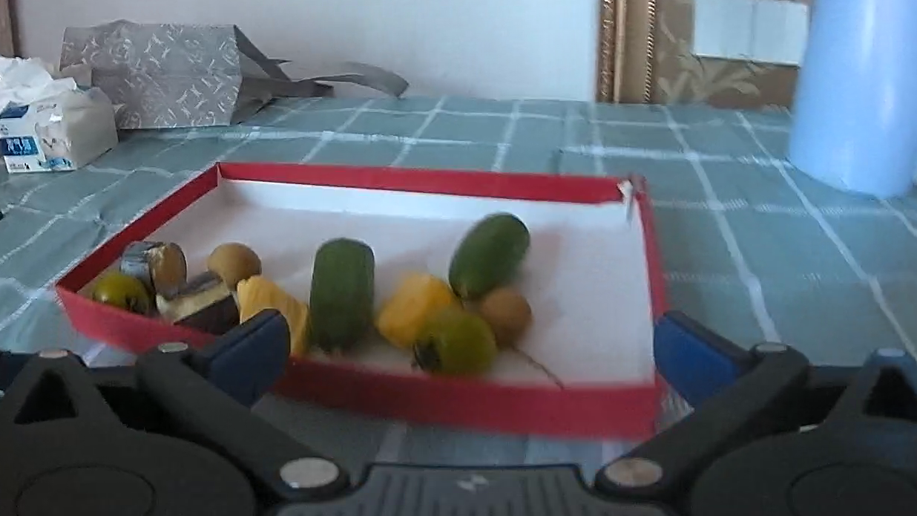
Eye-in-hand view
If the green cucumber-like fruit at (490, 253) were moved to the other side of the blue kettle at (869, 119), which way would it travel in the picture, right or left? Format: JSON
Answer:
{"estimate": "right"}
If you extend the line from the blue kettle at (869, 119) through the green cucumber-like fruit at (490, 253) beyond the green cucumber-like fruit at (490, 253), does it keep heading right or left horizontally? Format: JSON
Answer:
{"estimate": "left"}
